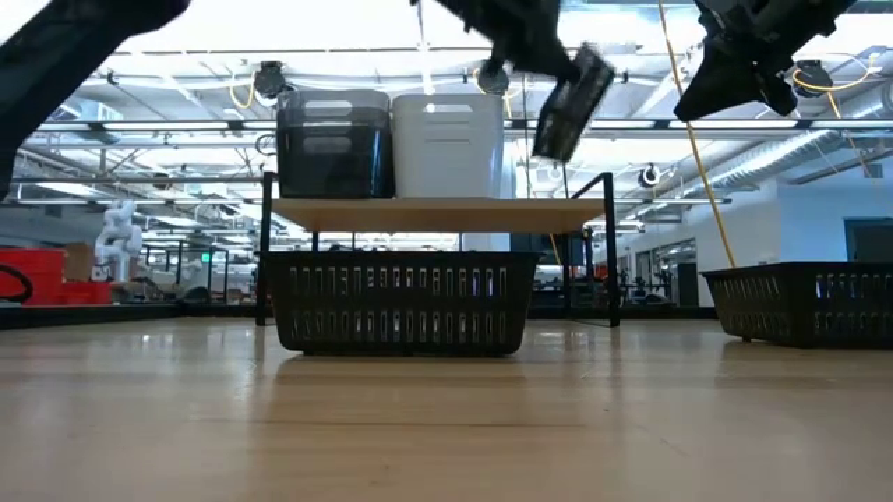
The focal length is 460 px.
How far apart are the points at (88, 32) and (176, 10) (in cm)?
9.0
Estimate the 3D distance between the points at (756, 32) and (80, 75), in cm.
64.6
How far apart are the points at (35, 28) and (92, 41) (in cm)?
3.9
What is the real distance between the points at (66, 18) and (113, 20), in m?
0.03
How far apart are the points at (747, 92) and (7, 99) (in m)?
0.69
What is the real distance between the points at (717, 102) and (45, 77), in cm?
64.2
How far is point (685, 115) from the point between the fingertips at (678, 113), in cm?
0.7
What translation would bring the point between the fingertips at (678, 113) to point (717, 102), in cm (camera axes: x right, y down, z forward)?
3.1, -0.5, -2.2
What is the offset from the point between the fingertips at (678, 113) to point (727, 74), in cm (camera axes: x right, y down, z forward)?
2.2, -2.3, -5.2
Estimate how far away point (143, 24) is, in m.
0.44
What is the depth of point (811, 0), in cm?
42.0
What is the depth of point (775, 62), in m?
0.47
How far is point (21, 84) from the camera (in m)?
0.38
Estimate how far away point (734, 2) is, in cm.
40.1
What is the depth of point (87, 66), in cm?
42.1
